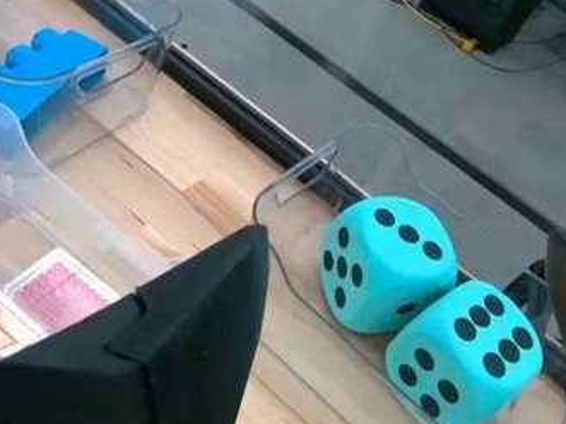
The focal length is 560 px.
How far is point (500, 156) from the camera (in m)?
2.297
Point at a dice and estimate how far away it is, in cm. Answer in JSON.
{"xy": [389, 255], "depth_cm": 39.7}
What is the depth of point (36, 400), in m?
0.042
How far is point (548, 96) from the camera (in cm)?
284.2
